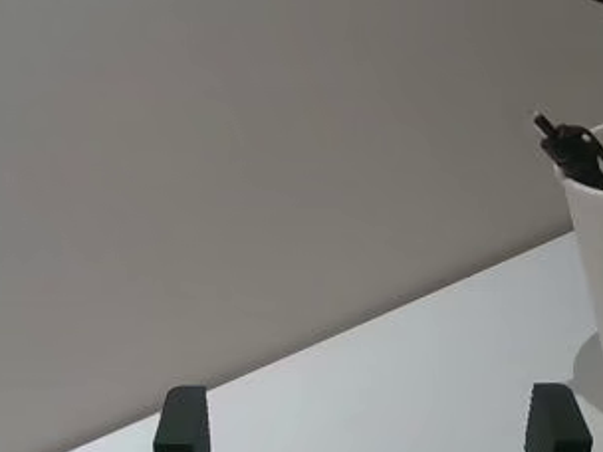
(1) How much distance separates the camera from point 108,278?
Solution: roughly 39.0 cm
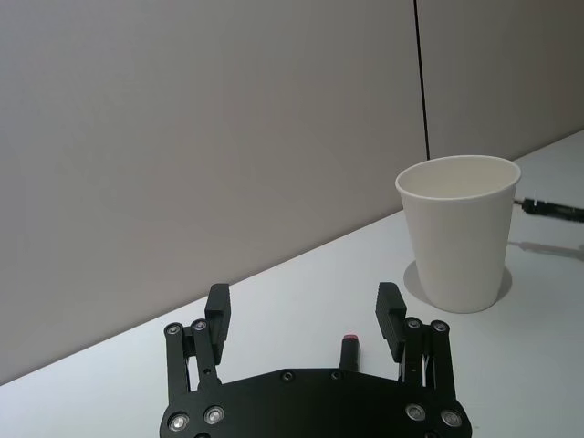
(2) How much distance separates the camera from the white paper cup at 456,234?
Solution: roughly 26.0 cm
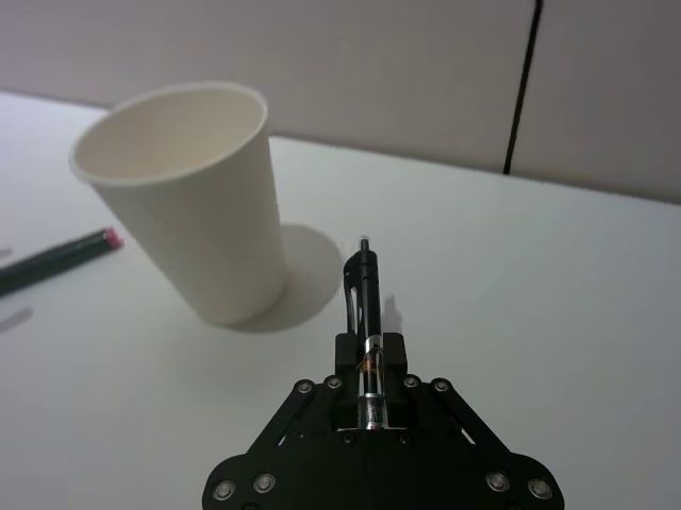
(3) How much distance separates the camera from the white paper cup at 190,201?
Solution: roughly 17.5 cm
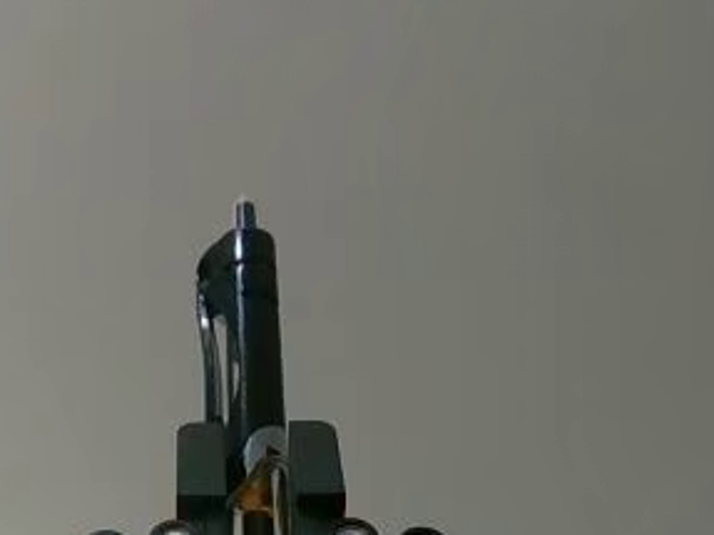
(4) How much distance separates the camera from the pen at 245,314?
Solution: roughly 17.8 cm
